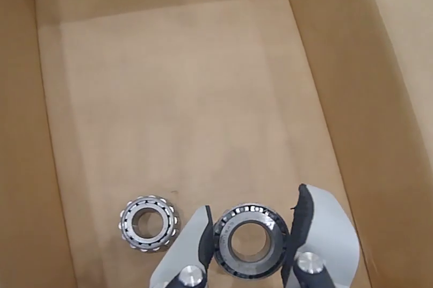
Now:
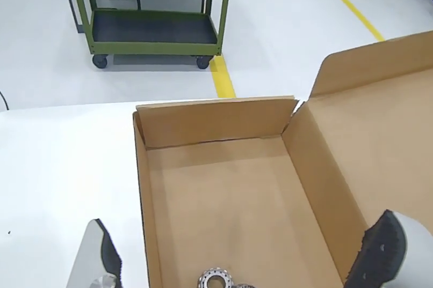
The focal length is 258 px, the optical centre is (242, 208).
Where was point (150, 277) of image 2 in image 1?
out of view
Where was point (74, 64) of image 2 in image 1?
out of view
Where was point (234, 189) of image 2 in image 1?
[186, 57]
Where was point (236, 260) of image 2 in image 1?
[186, 180]
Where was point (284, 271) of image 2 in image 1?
[265, 197]
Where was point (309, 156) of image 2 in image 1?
out of view
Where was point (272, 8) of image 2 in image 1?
out of view
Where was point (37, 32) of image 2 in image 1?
out of view
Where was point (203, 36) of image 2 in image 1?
out of view
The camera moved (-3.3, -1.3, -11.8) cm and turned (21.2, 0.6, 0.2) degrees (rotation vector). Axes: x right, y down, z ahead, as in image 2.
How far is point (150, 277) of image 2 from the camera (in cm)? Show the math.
Same point in image 1: out of view, so can't triangulate
Depth ≈ 21.5 cm
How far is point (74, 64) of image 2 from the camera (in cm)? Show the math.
Same point in image 1: out of view, so can't triangulate
Depth ≈ 123.6 cm
